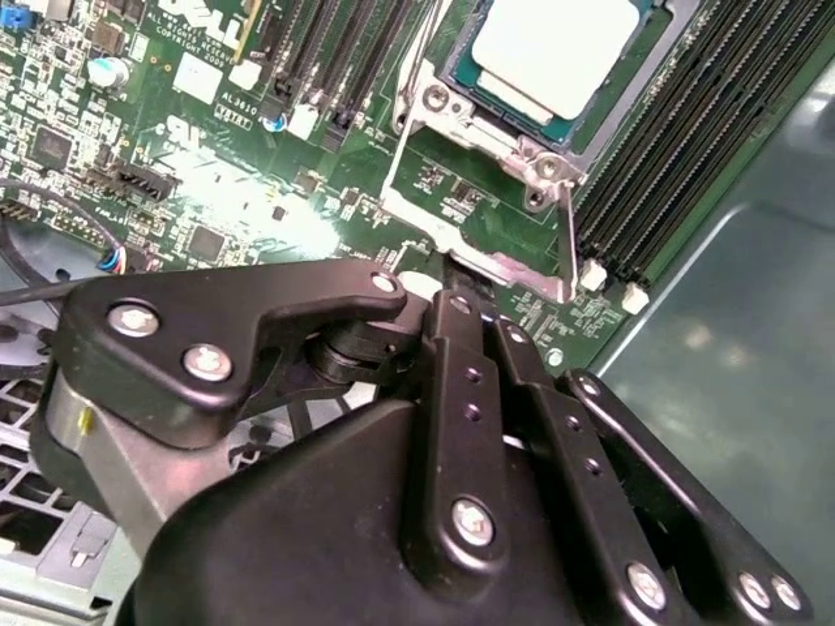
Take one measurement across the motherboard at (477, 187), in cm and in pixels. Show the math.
Physical span: about 25.2 cm
Edge pixels: (41, 187), (728, 187)
Apparent span = 728 - 41 = 687 px
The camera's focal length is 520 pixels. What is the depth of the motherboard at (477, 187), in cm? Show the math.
Distance from the camera = focal length * physical span / apparent span = 520 * 25.2 / 687 = 19.1 cm
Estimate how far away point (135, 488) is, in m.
0.064
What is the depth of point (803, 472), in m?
0.131
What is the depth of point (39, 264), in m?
0.206
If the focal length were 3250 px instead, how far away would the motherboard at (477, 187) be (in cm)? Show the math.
Distance from the camera = focal length * physical span / apparent span = 3250 * 25.2 / 687 = 119.2 cm
